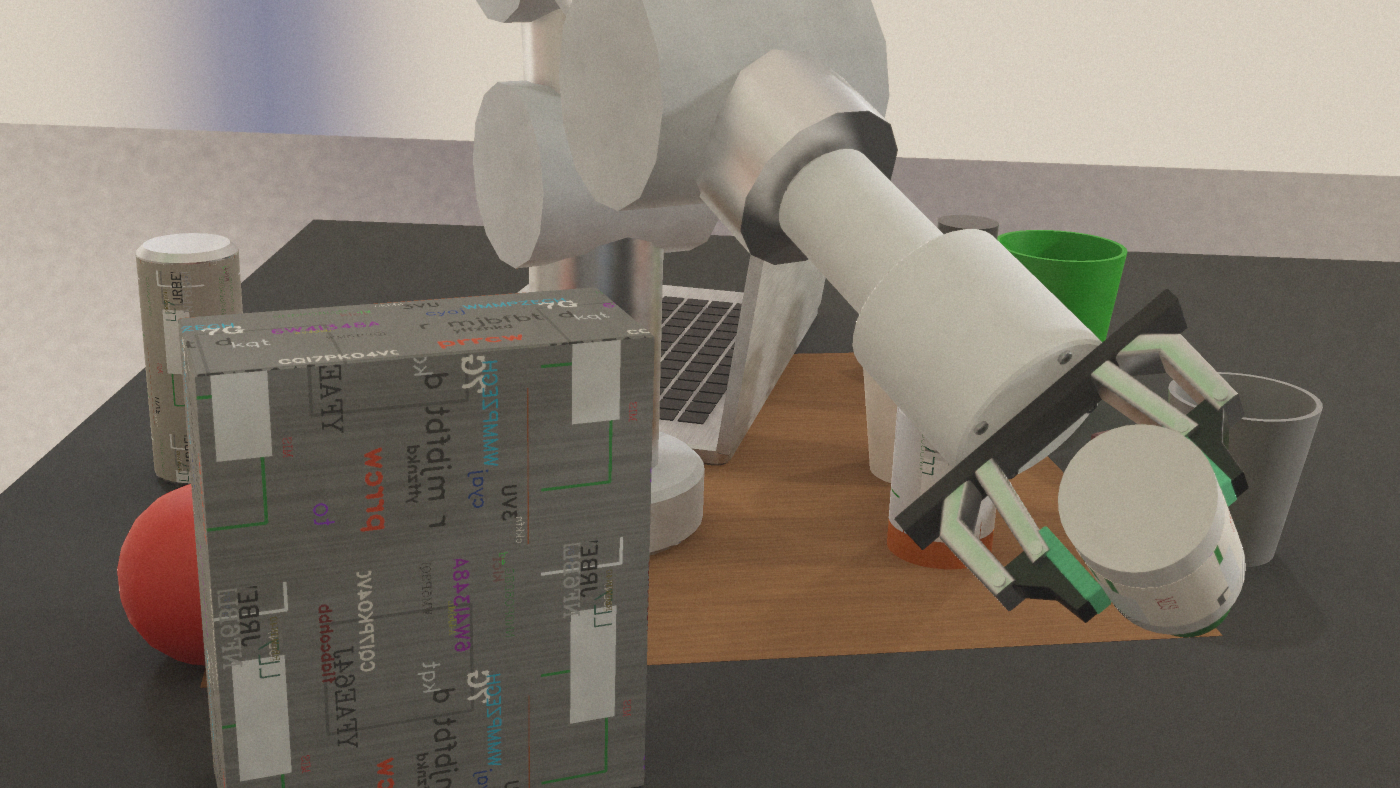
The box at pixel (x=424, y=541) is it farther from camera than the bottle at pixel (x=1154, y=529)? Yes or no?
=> Yes
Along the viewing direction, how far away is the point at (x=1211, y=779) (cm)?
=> 64.3 centimeters
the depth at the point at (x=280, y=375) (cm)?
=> 51.9 centimeters
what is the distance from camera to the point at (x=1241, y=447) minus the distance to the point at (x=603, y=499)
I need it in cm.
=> 22.5 centimeters
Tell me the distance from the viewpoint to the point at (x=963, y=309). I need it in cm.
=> 50.9 centimeters
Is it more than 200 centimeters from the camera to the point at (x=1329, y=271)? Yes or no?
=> No
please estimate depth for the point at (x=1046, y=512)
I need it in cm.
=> 89.3 centimeters
